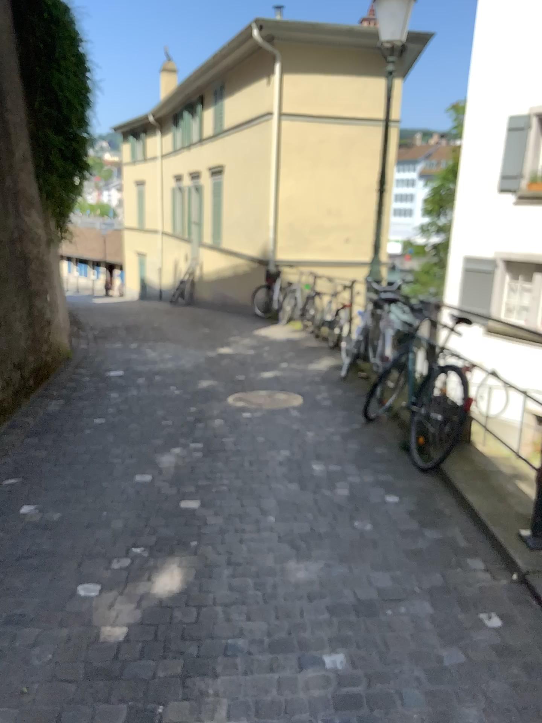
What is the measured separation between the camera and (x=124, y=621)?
2303 millimetres

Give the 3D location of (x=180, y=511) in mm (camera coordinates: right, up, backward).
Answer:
(-490, -814, -3273)

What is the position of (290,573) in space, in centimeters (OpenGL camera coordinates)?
(8, -92, -264)

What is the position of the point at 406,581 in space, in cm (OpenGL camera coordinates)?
(56, -93, -256)

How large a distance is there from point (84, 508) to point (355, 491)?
1.52m

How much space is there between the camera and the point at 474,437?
4.26 m

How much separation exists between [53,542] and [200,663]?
3.89ft

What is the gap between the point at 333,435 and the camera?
15.2 ft

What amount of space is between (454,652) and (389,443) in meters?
2.37

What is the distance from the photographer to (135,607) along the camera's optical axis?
239 cm

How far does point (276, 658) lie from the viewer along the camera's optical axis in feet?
6.88

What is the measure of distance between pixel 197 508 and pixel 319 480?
804mm

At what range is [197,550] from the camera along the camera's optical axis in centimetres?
284

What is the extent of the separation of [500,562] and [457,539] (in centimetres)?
25

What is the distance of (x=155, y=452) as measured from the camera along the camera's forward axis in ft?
13.9

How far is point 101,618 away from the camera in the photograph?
2.32 meters

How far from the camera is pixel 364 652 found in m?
2.12
